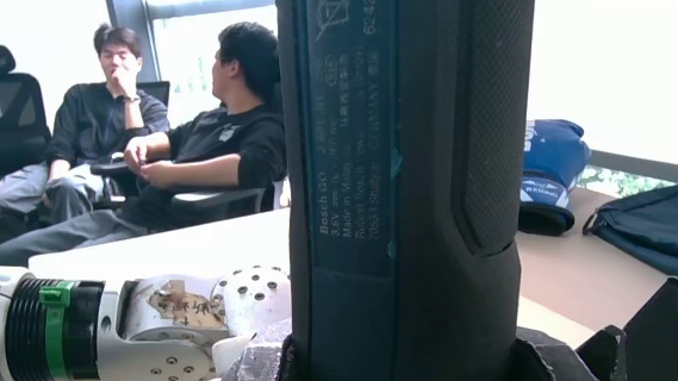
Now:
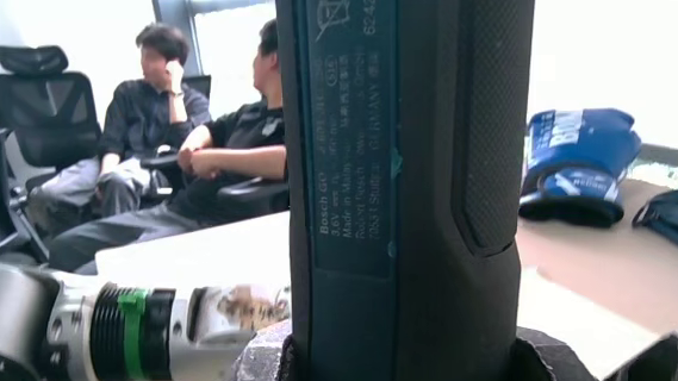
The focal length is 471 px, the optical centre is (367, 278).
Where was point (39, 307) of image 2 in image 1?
out of view
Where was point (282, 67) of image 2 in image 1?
on the gripper
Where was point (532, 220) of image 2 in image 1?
hidden
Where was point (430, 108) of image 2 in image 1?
on the gripper
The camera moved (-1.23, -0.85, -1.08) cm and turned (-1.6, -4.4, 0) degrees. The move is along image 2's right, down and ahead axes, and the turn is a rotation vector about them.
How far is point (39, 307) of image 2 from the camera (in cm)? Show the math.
In image 1: out of view, so can't triangulate
Depth by eye ≈ 23.9 cm
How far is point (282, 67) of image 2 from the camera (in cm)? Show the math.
In image 1: it moves with the camera, so can't triangulate
Depth by eye ≈ 6.6 cm
